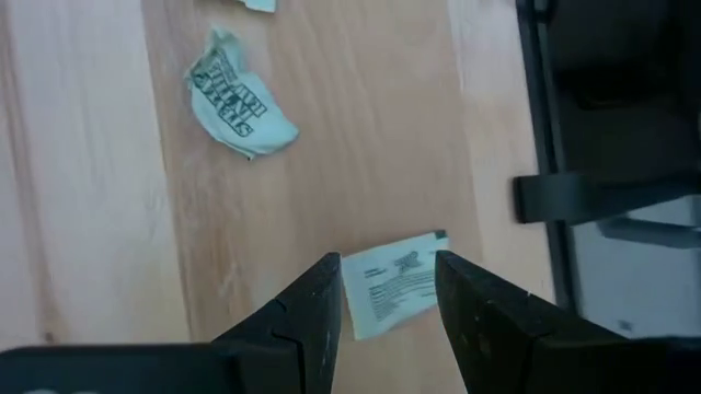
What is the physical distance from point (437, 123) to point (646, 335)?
0.192 meters

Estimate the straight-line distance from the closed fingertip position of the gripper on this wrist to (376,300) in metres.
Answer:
0.051

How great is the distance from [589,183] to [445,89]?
0.352ft

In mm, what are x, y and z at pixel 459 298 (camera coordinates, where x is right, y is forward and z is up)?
(26, 86, -24)

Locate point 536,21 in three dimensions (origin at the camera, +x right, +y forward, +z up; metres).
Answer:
(0.104, 0.199, 0.101)

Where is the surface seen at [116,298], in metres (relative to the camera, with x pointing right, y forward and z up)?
(-0.088, 0.130, -0.037)

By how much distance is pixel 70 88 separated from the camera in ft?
0.422

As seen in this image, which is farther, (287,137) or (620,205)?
(620,205)

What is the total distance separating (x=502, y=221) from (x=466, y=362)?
0.118 meters

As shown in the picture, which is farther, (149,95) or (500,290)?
(149,95)

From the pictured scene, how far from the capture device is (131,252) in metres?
0.133

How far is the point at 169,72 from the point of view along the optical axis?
139 millimetres

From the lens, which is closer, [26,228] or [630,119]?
[26,228]

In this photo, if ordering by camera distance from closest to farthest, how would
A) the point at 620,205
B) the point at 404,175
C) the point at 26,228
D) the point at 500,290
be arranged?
the point at 500,290
the point at 26,228
the point at 404,175
the point at 620,205

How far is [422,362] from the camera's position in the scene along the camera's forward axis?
0.169 metres

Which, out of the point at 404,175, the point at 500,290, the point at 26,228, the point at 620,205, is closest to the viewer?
the point at 500,290

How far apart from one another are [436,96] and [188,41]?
0.114 m

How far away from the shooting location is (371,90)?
0.166m

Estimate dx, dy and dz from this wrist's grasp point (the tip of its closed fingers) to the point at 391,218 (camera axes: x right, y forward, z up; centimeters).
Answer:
(0.8, 5.7, 1.0)

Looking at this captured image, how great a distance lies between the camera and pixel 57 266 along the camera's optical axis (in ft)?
0.410

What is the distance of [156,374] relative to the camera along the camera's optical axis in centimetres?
3.6

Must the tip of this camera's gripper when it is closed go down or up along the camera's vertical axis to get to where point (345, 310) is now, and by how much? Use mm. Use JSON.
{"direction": "down", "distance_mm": 30}

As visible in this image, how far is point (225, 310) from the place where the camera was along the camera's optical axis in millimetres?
142

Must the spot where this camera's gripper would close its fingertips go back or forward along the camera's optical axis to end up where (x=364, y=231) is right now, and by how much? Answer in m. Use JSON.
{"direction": "forward", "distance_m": 0.053}

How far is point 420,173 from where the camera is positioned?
173 millimetres

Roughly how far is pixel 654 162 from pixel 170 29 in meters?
0.284

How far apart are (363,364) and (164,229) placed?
10.3cm
